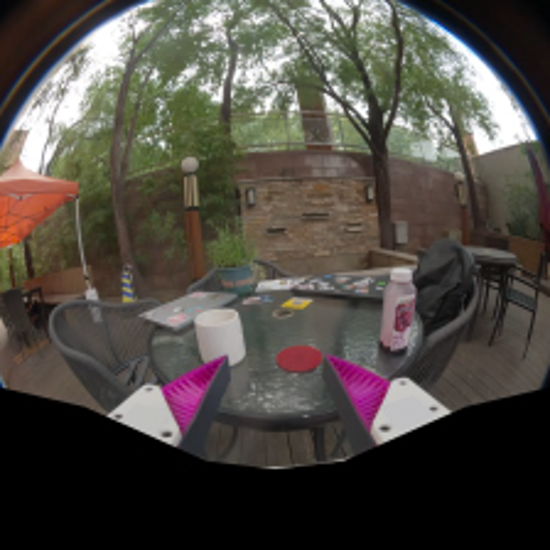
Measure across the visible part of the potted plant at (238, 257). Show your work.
Physical span ≈ 17.1 cm
Edge pixels: (216, 268), (254, 250)
Span in pixels = √((254 - 216)² + (268 - 250)²) = 42 px
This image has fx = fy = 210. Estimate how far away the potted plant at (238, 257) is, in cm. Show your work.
Distance from the camera = focal length · physical span / span in pixels = 210 · 17.1 / 42 = 85.5 cm
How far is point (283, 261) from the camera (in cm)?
361.3
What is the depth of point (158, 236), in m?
2.538
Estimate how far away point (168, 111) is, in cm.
246.3
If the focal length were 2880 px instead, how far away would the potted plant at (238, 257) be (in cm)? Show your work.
Distance from the camera = focal length · physical span / span in pixels = 2880 · 17.1 / 42 = 1172.6 cm
